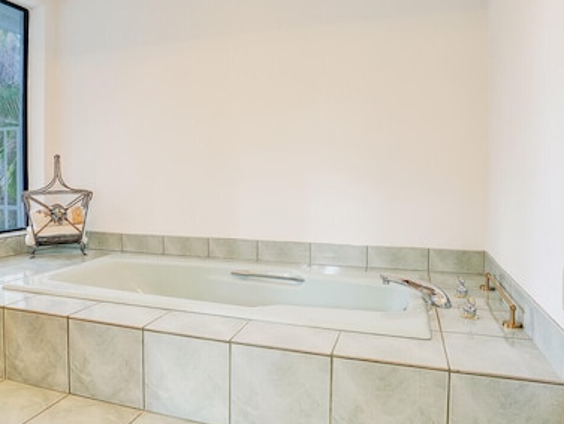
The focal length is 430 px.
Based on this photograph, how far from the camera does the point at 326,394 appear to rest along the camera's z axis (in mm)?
1334

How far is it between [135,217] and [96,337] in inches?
52.1

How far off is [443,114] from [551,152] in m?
0.97

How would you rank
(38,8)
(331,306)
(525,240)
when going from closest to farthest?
(525,240), (331,306), (38,8)

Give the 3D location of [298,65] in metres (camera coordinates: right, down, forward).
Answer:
(0.08, -0.81, 2.37)

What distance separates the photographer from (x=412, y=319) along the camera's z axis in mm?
1602

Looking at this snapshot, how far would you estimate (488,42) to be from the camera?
2142 millimetres

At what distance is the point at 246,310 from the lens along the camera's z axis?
1634mm

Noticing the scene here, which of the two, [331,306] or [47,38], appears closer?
[331,306]

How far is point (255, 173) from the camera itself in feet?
8.14

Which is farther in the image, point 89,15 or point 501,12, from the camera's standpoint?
point 89,15

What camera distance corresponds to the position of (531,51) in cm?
147

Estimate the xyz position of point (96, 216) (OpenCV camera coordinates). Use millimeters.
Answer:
(-1261, 30, 2790)

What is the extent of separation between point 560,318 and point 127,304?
4.63 feet

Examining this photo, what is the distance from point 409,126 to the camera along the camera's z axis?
2.28 m

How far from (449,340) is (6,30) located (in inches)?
119

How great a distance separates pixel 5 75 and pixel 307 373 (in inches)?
105

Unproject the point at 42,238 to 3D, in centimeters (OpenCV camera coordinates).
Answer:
(-147, 17, 250)

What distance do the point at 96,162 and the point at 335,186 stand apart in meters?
1.59

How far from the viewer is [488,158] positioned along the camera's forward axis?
7.22 ft

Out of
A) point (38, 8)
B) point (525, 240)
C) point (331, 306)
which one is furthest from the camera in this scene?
point (38, 8)

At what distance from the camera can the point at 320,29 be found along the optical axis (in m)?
2.33

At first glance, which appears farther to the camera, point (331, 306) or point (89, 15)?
point (89, 15)
